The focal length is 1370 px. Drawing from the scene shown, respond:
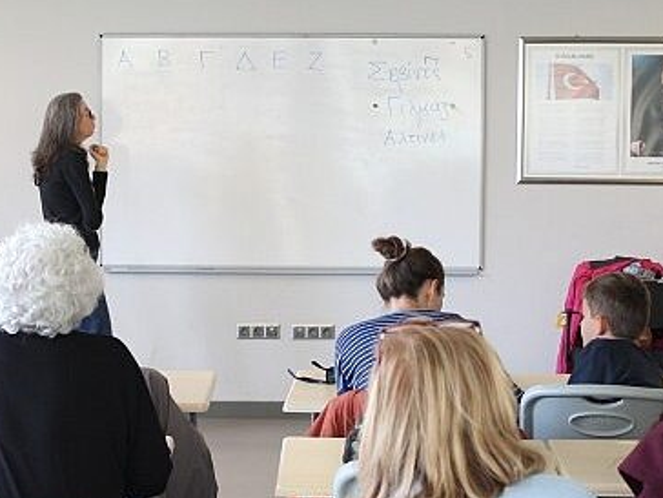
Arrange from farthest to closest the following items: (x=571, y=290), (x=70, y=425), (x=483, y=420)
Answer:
(x=571, y=290)
(x=70, y=425)
(x=483, y=420)

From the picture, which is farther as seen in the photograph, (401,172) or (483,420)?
(401,172)

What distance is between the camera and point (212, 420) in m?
7.12

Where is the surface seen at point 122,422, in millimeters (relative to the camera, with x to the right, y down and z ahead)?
(-431, 358, 2823)

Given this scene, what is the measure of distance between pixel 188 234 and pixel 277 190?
1.67 feet

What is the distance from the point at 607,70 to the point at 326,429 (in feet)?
13.2

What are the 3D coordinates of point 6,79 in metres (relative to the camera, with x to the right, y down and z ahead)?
(-1.67, -0.87, 6.99)

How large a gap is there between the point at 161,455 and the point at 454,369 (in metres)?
1.18

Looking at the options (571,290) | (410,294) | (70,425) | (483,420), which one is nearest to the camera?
(483,420)

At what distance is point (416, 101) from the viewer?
6982mm

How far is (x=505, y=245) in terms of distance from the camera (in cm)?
710

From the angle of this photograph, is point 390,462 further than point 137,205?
No

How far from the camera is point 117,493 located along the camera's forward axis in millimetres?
2853

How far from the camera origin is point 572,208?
23.3ft

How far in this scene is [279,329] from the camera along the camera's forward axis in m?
7.14

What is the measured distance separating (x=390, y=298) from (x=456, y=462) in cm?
223

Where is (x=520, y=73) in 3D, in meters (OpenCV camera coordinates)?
(0.95, -0.88, 7.00)

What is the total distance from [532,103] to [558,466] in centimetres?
406

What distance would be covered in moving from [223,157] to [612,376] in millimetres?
3544

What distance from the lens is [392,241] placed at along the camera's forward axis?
14.6ft

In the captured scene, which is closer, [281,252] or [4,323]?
[4,323]

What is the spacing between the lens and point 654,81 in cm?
702

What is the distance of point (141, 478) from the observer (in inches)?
114
